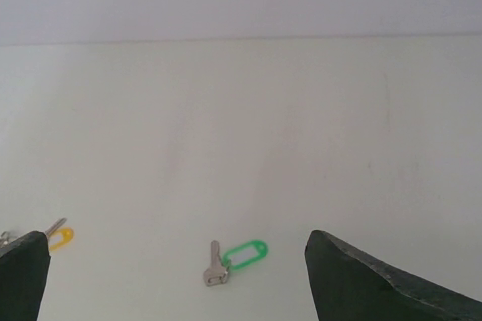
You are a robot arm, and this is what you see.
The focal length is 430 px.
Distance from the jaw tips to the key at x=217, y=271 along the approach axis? 124 millimeters
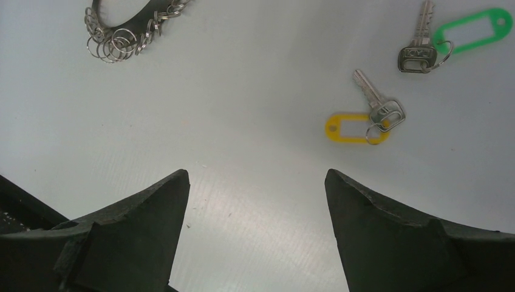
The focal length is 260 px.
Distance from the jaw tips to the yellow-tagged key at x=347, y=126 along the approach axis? 62 millimeters
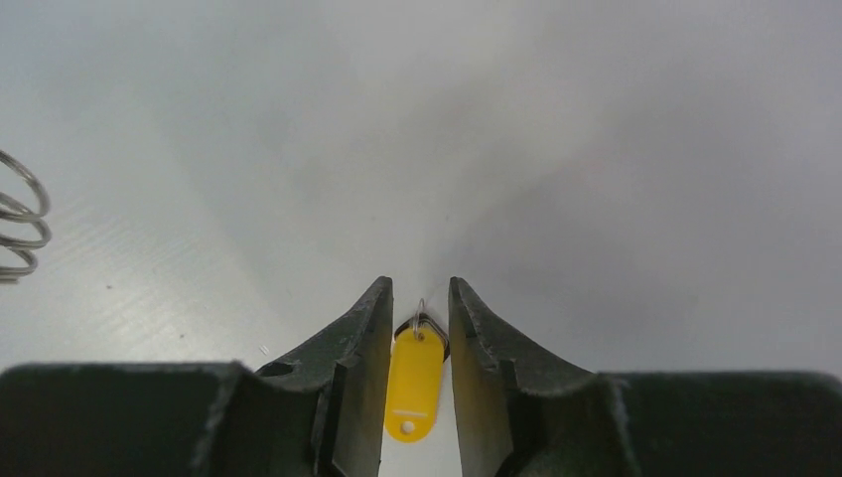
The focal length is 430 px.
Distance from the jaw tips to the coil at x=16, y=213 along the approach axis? 42 millimeters
